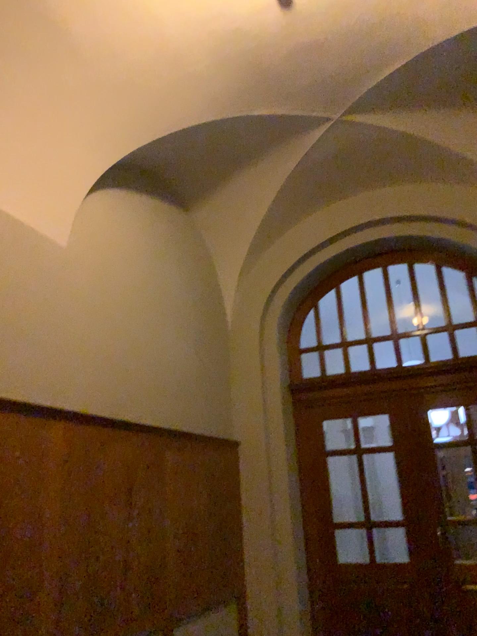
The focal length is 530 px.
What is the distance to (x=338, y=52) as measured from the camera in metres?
3.83

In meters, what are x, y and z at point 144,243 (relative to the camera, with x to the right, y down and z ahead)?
(-0.79, -0.57, 4.48)

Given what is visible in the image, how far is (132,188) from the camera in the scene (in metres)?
4.46

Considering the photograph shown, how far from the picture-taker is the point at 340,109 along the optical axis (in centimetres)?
445

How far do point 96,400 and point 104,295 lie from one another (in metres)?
0.77

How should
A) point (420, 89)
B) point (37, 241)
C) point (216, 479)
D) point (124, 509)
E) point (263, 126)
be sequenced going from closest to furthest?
point (37, 241), point (124, 509), point (420, 89), point (263, 126), point (216, 479)

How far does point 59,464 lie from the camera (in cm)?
306

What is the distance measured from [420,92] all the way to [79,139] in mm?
2671

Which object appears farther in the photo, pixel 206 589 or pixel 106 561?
pixel 206 589

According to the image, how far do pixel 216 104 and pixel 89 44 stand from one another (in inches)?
44.1

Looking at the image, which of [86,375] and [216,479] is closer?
[86,375]

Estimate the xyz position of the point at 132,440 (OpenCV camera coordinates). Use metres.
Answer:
(-0.75, 0.91, 3.75)

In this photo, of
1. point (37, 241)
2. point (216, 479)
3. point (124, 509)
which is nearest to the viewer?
point (37, 241)

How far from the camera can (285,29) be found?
3633 mm

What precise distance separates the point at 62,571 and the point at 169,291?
245 centimetres

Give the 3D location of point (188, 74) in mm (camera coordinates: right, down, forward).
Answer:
(-342, -1667, 3746)

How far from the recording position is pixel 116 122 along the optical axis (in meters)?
3.68

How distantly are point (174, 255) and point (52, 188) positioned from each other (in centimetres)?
169

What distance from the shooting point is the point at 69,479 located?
3111 millimetres

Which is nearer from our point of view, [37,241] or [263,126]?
[37,241]

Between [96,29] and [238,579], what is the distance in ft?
15.2

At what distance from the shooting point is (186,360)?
480cm

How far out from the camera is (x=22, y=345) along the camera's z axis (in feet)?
9.82
